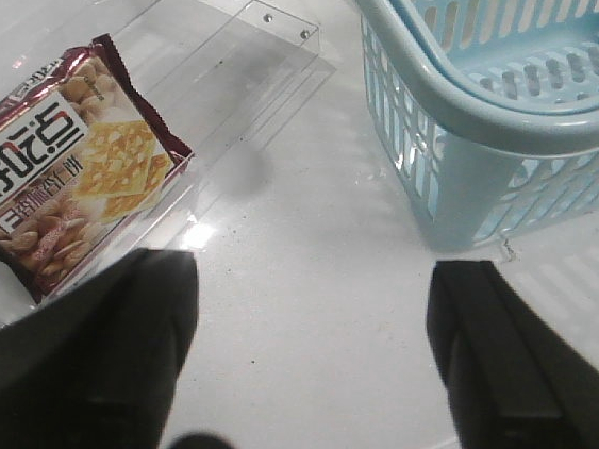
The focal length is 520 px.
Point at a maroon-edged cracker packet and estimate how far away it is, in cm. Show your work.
Pixel: (78, 153)
Opposite edges: (8, 95), (114, 228)
Span in the image = sqrt((114 - 8)^2 + (228 - 95)^2) = 170 px
True span ≈ 11.1 cm
Depth = focal length * true span / span in the image = 520 * 11.1 / 170 = 34.0 cm
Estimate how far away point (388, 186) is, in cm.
41.8
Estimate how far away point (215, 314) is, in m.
0.364
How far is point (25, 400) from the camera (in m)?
0.066
